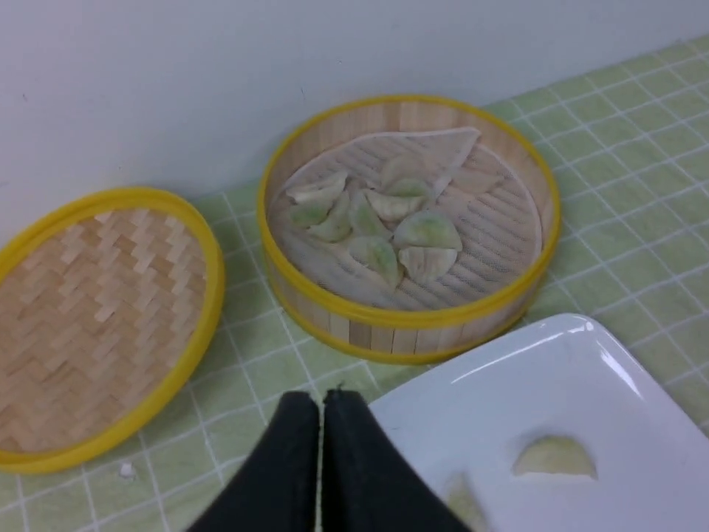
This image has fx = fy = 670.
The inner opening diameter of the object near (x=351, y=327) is 25.0cm.
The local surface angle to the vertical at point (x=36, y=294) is 79 degrees.
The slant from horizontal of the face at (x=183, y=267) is 31 degrees.
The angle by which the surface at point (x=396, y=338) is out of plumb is 2 degrees.
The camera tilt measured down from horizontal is 53 degrees.
